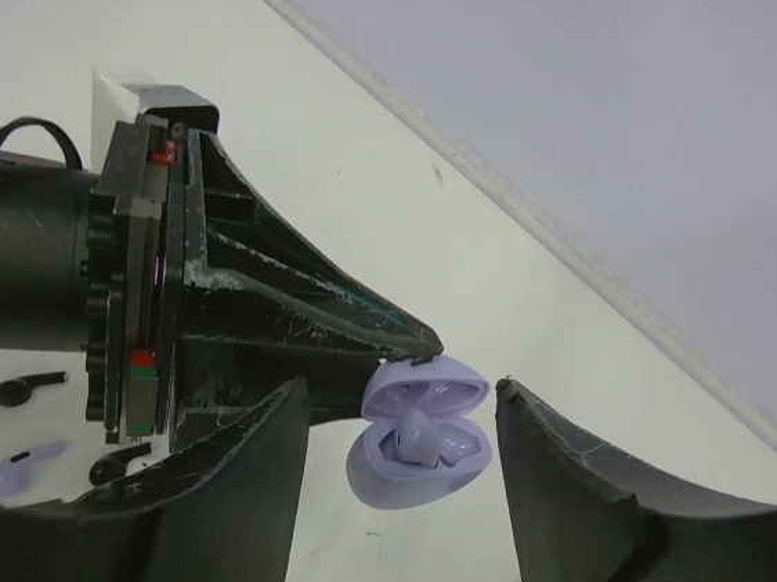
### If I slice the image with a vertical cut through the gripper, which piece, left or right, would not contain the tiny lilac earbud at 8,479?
right

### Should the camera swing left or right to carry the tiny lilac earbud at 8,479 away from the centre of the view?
right

